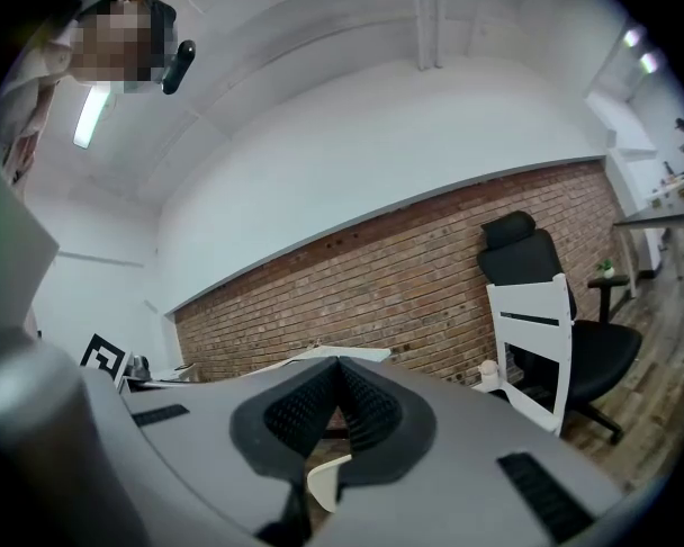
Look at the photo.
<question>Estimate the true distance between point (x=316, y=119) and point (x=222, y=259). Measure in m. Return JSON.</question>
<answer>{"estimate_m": 1.39}</answer>
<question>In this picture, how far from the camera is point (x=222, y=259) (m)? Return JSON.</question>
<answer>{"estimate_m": 1.24}</answer>
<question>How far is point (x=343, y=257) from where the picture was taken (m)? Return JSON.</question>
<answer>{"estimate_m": 1.08}</answer>
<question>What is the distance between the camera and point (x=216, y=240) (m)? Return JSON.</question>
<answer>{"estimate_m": 1.28}</answer>
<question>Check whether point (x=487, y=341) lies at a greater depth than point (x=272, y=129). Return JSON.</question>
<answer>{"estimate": false}</answer>
